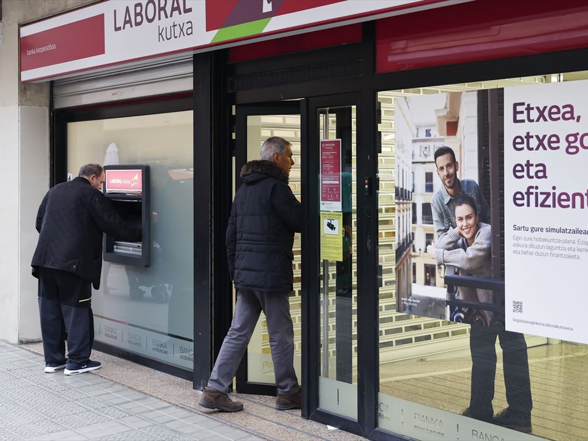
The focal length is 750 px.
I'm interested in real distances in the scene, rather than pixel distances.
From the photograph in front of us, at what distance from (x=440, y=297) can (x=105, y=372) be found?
10.4 ft

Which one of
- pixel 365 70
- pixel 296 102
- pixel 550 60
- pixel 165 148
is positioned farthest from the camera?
pixel 165 148

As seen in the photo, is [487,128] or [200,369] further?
[200,369]

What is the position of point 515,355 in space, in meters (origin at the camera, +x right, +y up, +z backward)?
(1.06, -0.65, -3.59)

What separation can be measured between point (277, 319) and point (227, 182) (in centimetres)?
112

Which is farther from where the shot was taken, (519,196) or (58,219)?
(58,219)

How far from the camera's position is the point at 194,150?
17.8 feet

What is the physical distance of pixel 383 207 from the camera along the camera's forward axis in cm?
422

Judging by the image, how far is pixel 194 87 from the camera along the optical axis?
5360 millimetres

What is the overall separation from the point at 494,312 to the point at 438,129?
0.99m

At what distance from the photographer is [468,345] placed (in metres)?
3.79

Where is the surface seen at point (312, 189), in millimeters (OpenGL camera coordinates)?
(113, 191, -4629)

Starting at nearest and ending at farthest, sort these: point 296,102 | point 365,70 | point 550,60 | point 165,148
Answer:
1. point 550,60
2. point 365,70
3. point 296,102
4. point 165,148

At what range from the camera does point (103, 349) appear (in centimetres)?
668

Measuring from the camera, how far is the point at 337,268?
4.56m

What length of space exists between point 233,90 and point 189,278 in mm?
1523

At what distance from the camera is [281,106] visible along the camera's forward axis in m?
5.08

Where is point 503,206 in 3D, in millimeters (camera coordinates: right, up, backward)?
(1011, 67, -3608)

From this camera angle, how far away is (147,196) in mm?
6104

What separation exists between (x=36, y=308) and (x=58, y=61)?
7.60 feet

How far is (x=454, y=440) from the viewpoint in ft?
12.8

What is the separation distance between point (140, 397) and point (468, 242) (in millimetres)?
2719

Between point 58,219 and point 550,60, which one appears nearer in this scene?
point 550,60
